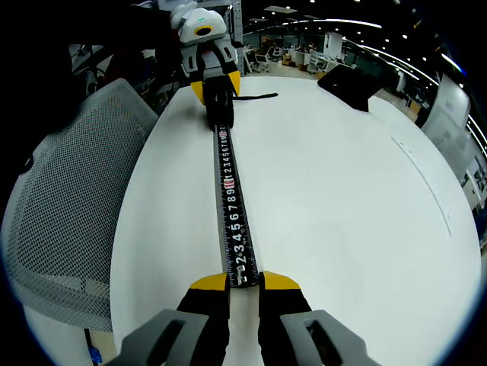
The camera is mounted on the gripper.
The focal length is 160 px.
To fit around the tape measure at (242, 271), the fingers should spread 2.4 cm.
